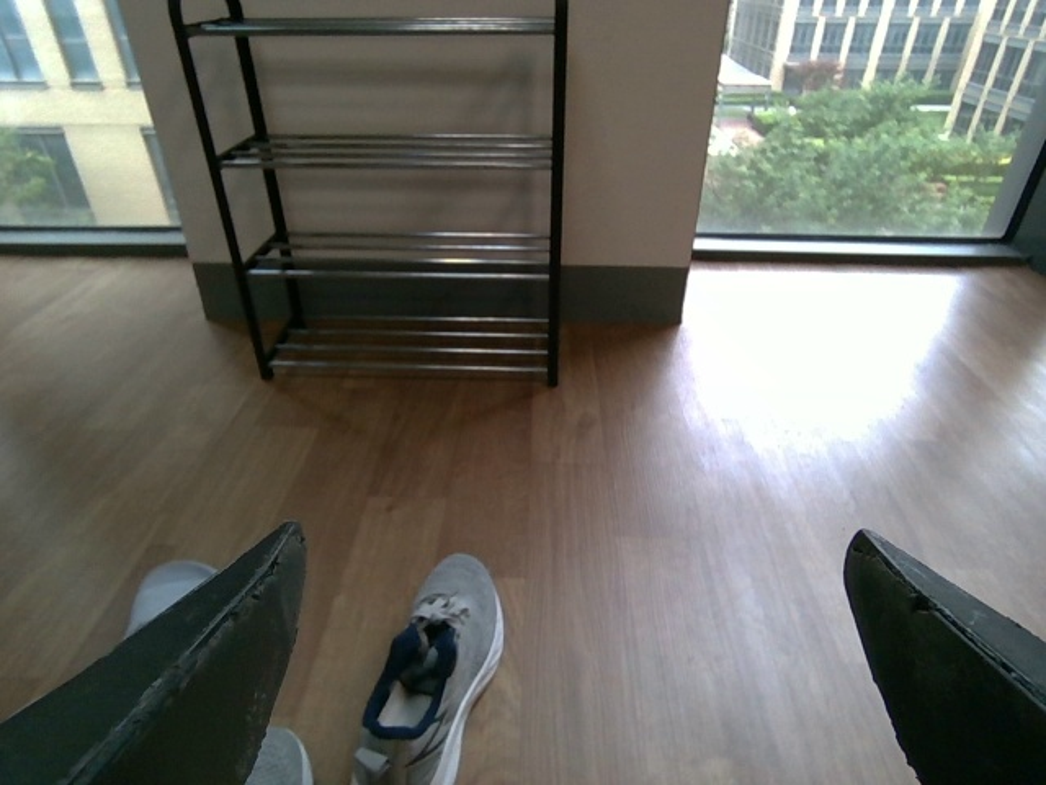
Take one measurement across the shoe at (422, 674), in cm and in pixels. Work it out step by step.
True size ≈ 8.5 cm
Opposite edges: (388, 661), (478, 695)
Size in the image = sqrt((478 - 388)^2 + (695 - 661)^2) = 96 px
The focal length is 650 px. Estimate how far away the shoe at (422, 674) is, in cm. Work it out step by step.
Distance = focal length * true size / size in the image = 650 * 8.5 / 96 = 57.6 cm
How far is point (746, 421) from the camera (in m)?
0.982
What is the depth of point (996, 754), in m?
0.071
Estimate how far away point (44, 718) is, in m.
0.061
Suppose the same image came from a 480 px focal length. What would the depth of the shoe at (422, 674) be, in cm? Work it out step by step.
Distance = focal length * true size / size in the image = 480 * 8.5 / 96 = 42.5 cm
